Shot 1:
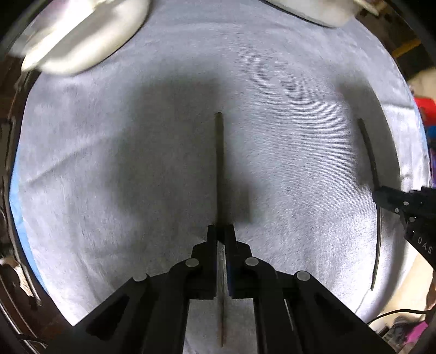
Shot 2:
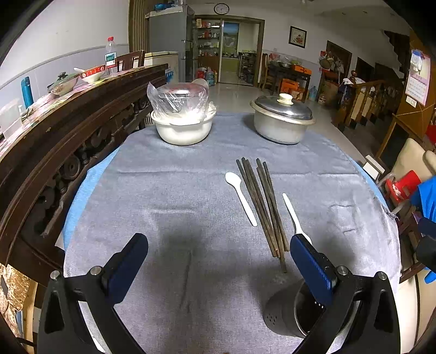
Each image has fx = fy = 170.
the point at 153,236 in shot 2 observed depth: 191 millimeters
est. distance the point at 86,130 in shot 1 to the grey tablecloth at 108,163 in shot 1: 40 millimeters
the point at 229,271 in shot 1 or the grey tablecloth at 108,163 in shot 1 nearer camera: the point at 229,271 in shot 1
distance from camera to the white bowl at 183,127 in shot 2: 301 millimeters
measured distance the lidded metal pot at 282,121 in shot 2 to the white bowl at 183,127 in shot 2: 215 millimeters
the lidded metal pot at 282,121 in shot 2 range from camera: 336 millimeters
